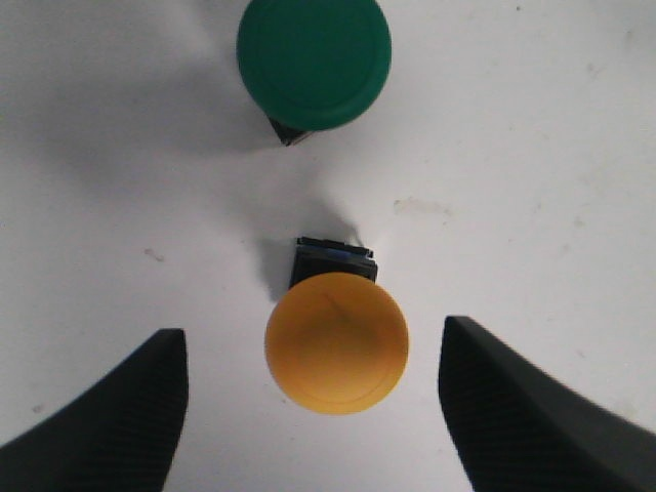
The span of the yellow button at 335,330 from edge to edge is 1.5 inches.
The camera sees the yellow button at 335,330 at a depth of 5.1 inches.
